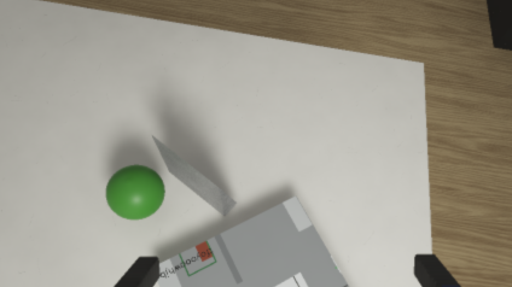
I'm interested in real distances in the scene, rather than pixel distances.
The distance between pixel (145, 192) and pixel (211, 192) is 2.5 inches.
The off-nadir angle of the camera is 28°.
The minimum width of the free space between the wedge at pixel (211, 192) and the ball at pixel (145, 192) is 0.6 inches.
